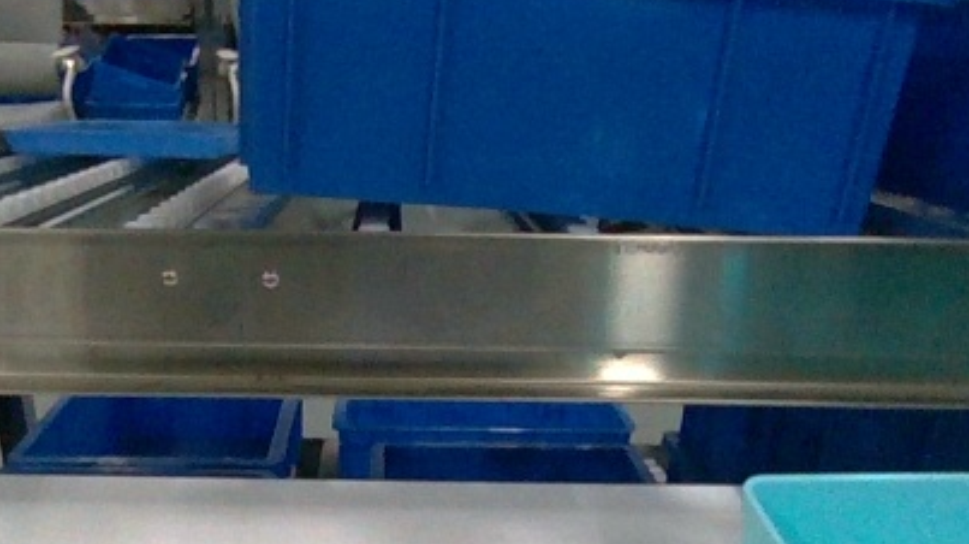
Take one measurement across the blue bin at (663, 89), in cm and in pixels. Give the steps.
Actual span ~ 43.1 cm
Edge pixels: (243, 55), (893, 108)
Span in the image = sqrt((893 - 243)**2 + (108 - 55)**2) = 652 px
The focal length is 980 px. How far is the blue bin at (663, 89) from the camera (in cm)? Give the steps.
Distance = focal length * actual span / span in the image = 980 * 43.1 / 652 = 64.8 cm
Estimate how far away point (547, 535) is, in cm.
59.1
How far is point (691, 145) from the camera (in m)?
0.66
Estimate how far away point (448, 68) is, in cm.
64.6
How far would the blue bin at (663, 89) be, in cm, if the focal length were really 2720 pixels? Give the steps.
Distance = focal length * actual span / span in the image = 2720 * 43.1 / 652 = 179.8 cm
